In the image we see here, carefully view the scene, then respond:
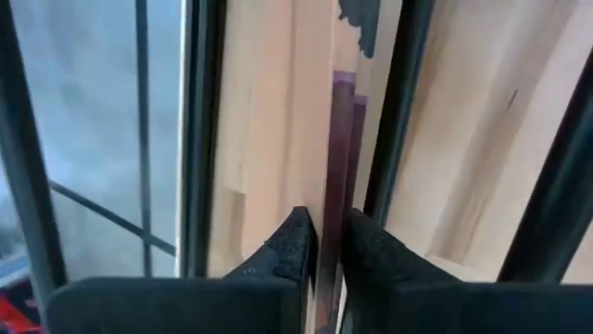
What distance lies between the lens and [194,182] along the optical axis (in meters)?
0.267

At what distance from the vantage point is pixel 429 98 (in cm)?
18.6

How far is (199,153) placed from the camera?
0.856 feet

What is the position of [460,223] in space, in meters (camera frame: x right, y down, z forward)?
(0.107, 0.035, 0.197)

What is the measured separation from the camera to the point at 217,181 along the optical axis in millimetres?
277

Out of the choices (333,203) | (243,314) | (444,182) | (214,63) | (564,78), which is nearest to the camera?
(243,314)

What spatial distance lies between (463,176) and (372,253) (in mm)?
148

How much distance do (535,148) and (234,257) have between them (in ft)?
0.827

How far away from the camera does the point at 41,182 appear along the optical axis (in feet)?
0.595

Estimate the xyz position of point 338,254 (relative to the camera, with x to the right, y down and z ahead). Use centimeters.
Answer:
(1.2, 2.5, 8.9)

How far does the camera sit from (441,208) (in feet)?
0.657

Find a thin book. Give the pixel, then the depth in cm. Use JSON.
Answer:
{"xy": [340, 176], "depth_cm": 8.3}

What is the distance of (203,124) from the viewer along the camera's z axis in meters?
0.254

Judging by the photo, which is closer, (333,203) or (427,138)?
(333,203)

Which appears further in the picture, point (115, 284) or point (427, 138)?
point (427, 138)

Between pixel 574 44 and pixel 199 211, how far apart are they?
0.284 m

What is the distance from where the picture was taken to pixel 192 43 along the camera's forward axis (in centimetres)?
23.3

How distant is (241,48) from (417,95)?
0.443ft
